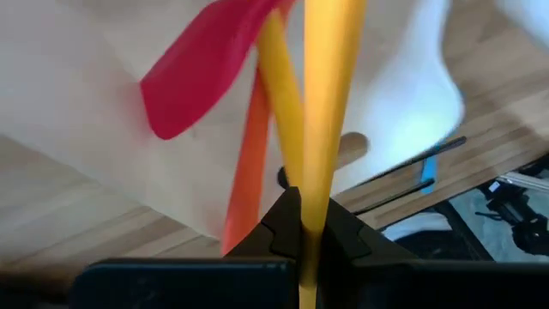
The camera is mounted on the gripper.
> Camera-to-spot at [260, 30] range?
10.2cm
> Camera-to-yellow utensil at [319, 129] range?
5.7cm
> Camera-to-spot at [99, 26] range?
12.3cm
